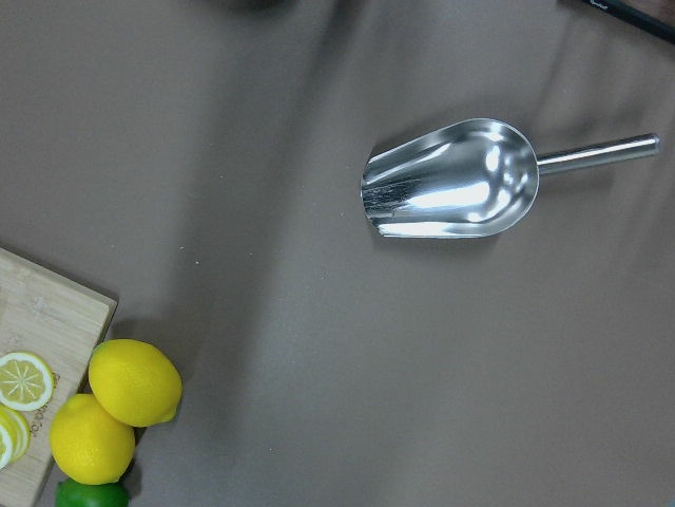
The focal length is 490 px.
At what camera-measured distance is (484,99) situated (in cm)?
43.6

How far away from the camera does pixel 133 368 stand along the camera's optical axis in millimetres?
422

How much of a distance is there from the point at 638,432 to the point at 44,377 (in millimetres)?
575

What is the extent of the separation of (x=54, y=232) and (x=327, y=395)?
0.986ft

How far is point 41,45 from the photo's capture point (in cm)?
43.2

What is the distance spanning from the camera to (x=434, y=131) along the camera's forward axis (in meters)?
0.440

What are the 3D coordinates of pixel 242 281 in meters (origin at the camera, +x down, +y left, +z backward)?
(0.028, 0.091, -0.461)

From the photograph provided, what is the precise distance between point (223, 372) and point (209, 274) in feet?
0.319

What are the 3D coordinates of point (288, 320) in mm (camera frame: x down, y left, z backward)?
(65, 48, -466)

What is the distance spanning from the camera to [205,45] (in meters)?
0.431

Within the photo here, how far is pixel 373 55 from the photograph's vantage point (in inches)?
16.98

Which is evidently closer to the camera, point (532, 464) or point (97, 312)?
point (97, 312)

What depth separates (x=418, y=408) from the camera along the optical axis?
477 millimetres

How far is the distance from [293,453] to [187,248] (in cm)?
22.7

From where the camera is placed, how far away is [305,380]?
0.474 metres

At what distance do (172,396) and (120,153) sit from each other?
0.224 m

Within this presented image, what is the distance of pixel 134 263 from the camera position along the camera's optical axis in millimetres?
459

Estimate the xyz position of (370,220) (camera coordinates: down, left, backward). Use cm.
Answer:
(-2.9, -2.9, -44.6)

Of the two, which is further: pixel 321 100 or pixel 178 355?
pixel 178 355

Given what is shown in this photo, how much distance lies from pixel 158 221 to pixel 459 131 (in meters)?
0.282
